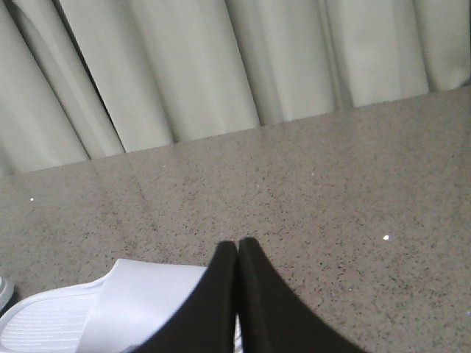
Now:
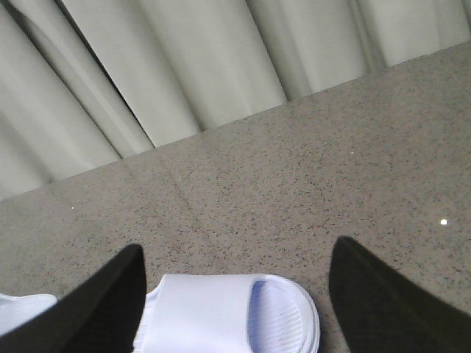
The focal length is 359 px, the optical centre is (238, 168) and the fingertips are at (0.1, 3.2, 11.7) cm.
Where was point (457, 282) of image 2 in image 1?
[391, 288]
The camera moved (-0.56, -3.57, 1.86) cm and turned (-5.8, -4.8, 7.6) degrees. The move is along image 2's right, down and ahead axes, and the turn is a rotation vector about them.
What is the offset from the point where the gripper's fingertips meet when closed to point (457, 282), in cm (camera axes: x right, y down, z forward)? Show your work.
Match in image 1: (391, 288)
Lens distortion: small
Without the rotation = (391, 288) rotated by (5.8, 4.8, -7.6) degrees = (436, 230)
Parallax in y = 230 - 282 = -52 px
Pixels from centre = 230 - 168 = 62 px
Depth = (focal length · move down - pixels from centre · move ahead) / parallax = (359 · (-3.57) - 62 · 1.86) / (-52) = (-1281.63 - 115.32) / (-52) = -1396.95 / (-52) = 26.9 cm
Right of the camera ≈ 16.2 cm
Down from the camera ≈ 8.4 cm
From the fingertips = (right, down, depth) - fingertips = (16.2, 8.4, 26.9) - (0.1, 3.2, 11.7) = (16.1, 5.2, 15.2) cm
Is that point where the fingertips would close? no
